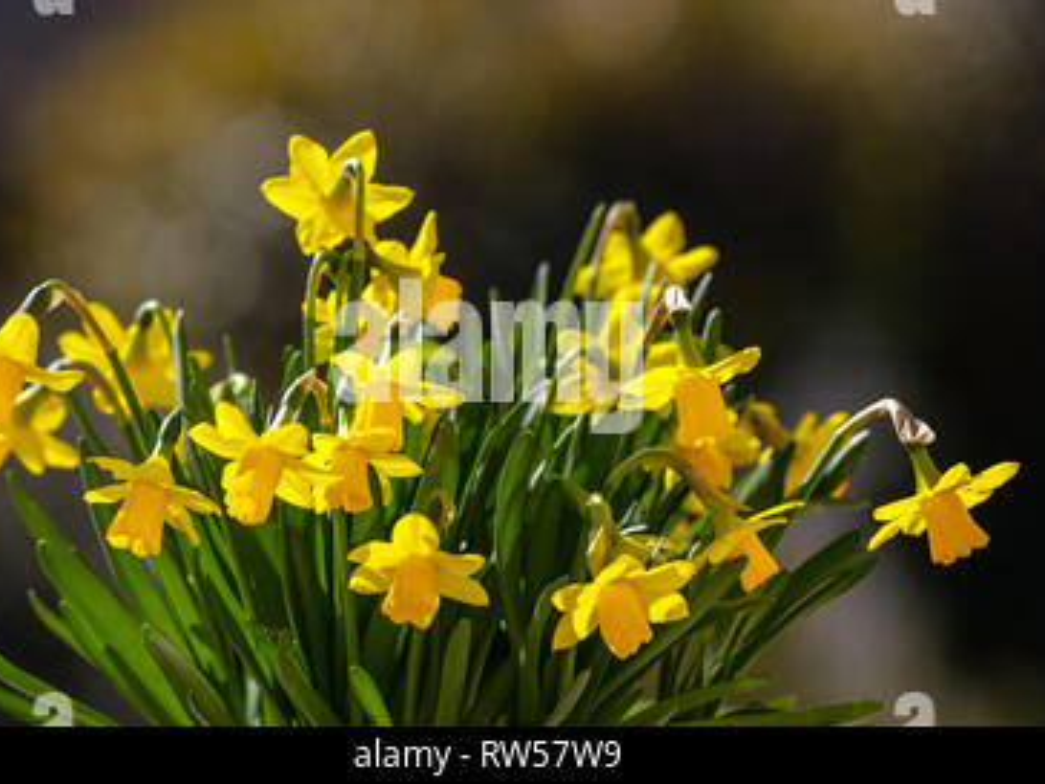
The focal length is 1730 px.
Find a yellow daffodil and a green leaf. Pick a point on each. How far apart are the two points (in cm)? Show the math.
Yellow daffodil: pixel (945, 512), depth ≈ 54.8 cm
Green leaf: pixel (793, 716), depth ≈ 58.0 cm
Gap across the image ≈ 8.3 cm
Depth gap = 58.0 - 54.8 = 3.2 cm
Straight-line distance = sqrt(gap across the image^2 + depth gap^2) = sqrt(8.3^2 + 3.2^2) = 8.9 cm
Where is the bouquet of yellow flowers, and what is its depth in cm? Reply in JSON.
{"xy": [432, 486], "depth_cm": 54.3}
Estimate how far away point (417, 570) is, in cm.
51.4
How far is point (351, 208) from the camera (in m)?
0.564
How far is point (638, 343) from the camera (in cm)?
58.4
